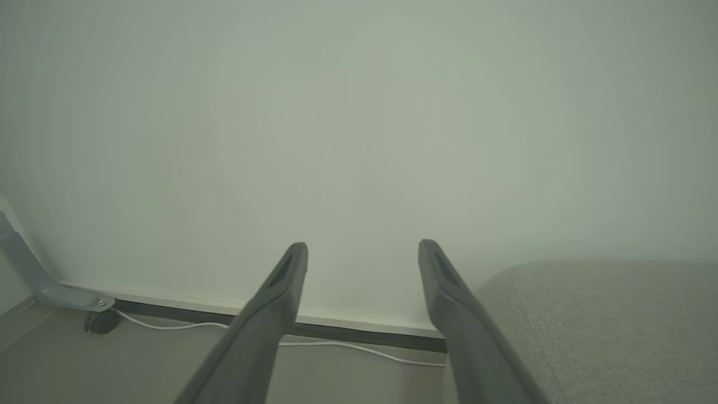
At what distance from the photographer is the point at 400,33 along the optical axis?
33.8 centimetres

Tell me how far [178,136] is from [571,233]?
65.2 centimetres

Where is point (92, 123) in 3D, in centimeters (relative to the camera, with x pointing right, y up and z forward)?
(-45.3, 16.9, 46.0)

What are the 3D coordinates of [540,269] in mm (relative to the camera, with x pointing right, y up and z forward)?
(207, -53, 309)

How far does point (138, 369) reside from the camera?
55.7 cm

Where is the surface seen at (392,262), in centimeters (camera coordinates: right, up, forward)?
(6.5, -7.5, 51.3)

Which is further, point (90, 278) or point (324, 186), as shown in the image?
point (90, 278)

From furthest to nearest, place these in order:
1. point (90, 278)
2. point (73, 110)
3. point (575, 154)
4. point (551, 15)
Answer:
point (90, 278), point (73, 110), point (575, 154), point (551, 15)

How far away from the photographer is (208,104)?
41.6 centimetres

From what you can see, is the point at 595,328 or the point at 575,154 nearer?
the point at 595,328

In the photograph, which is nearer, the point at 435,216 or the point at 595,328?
the point at 595,328

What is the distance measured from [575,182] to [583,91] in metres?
0.124

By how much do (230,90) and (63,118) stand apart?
335 mm

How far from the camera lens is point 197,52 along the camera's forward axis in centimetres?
38.2

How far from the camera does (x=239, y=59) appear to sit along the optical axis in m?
0.379

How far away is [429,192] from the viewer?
43.4 centimetres

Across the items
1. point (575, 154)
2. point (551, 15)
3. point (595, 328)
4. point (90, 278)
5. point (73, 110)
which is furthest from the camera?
point (90, 278)

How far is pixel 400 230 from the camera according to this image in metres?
0.475

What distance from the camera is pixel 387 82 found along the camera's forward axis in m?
0.367

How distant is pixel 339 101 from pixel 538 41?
0.834 ft

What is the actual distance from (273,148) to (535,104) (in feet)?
1.226

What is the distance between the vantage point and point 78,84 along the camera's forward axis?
42.9 cm

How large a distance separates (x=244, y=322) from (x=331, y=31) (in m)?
0.382
